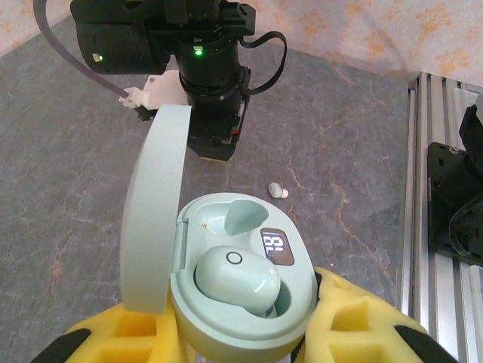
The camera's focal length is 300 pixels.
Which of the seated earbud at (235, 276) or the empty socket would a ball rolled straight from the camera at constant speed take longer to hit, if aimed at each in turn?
The empty socket.
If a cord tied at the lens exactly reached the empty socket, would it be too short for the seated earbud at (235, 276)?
No.
